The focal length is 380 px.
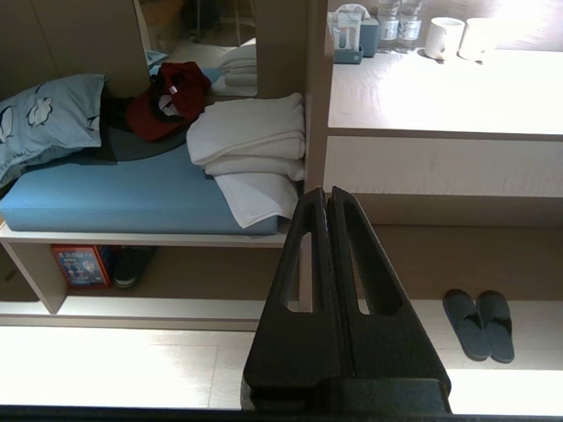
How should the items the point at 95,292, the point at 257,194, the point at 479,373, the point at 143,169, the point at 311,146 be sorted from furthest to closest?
the point at 95,292 > the point at 479,373 > the point at 143,169 > the point at 257,194 > the point at 311,146

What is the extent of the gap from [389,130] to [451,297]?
82.7 cm

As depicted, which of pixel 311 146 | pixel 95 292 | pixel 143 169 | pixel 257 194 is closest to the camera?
pixel 311 146

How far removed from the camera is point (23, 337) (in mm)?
1251

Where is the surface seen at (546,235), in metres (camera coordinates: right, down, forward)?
(1.105, 0.104, 1.538)

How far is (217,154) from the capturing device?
3.142 feet

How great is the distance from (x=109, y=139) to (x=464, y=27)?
105.3cm

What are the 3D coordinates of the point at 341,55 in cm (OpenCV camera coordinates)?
(16.0, -41.5, 101.5)

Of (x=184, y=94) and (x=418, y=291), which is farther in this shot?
(x=418, y=291)

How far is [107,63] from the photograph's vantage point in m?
1.196

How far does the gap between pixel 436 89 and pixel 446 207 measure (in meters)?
0.753

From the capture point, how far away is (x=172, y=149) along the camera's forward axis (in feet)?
3.696

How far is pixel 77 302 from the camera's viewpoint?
4.141 ft

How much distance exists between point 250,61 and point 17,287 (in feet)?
3.673

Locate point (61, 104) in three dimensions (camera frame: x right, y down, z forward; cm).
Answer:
(-59.5, -28.9, 104.9)

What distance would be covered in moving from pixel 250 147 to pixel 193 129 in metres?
0.176

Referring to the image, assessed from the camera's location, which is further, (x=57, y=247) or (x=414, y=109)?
(x=57, y=247)

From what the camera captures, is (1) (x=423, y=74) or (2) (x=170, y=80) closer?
(1) (x=423, y=74)

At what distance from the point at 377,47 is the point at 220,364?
1062 millimetres

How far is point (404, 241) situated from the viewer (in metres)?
1.539

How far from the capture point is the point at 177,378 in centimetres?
114.9

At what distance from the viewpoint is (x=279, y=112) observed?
40.36 inches

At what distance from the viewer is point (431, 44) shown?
1059mm
